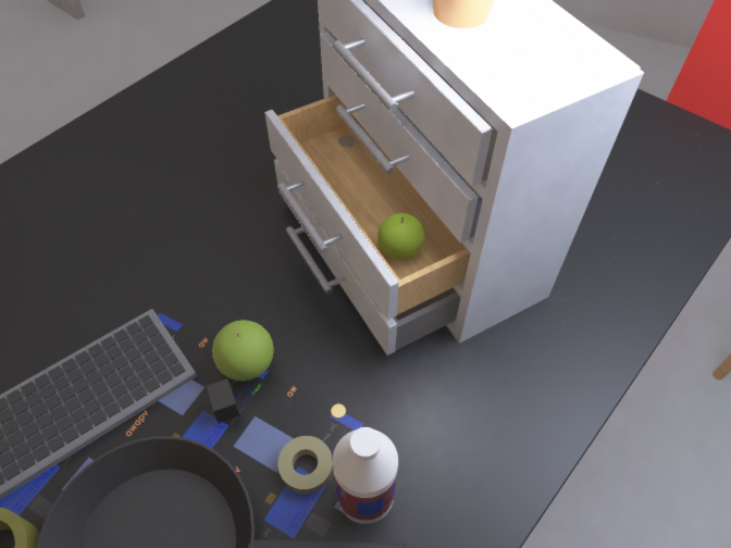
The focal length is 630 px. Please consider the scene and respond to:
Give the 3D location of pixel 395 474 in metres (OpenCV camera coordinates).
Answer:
(0.031, 0.211, 0.667)

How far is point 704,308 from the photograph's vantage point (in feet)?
5.924

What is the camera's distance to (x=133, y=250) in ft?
3.246

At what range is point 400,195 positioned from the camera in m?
0.904

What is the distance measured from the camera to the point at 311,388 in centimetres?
85.3

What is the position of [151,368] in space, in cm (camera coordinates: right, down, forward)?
(-28.8, 12.7, 85.1)

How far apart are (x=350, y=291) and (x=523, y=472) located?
32.7cm

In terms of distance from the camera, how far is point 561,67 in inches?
24.62

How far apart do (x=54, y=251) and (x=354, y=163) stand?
1.609 ft

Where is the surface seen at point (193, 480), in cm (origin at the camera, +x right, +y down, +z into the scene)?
(-21.2, 25.3, 77.7)

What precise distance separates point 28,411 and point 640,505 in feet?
4.331

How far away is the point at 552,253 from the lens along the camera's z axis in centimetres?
82.9

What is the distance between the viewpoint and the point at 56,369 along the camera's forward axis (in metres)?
0.850

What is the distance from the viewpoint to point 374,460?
64.1 cm

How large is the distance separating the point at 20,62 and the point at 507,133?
8.200 feet

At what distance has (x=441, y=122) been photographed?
66.0 cm

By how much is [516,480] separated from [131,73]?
2.221m

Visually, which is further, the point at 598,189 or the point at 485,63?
the point at 598,189

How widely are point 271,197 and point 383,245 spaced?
1.043 feet
